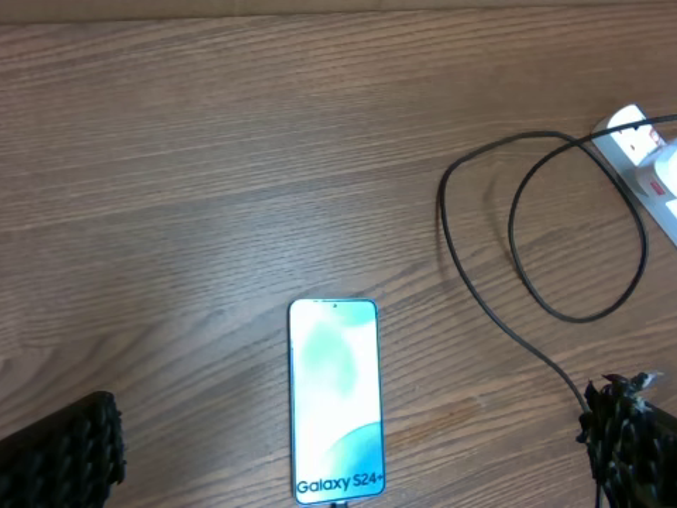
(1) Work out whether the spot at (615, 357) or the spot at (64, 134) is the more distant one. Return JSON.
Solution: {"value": "spot at (615, 357)"}
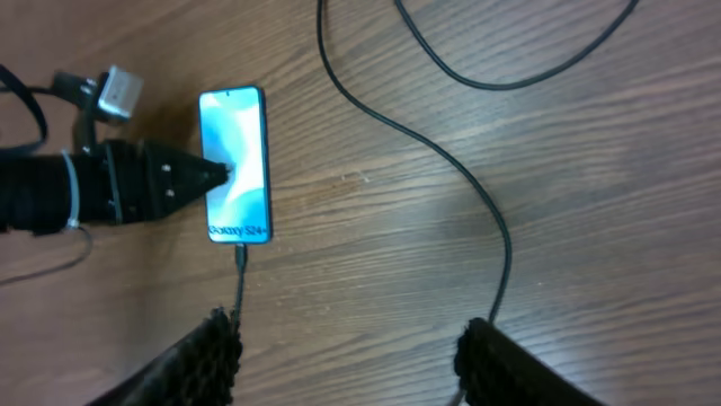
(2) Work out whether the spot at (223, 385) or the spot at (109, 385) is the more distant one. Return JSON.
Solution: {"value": "spot at (109, 385)"}
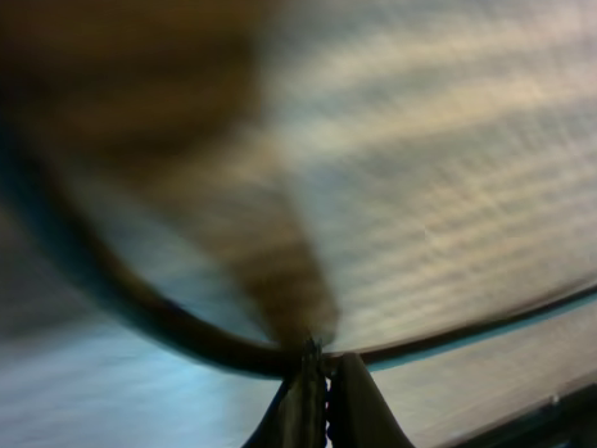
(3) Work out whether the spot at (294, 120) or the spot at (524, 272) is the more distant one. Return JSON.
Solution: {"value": "spot at (524, 272)"}
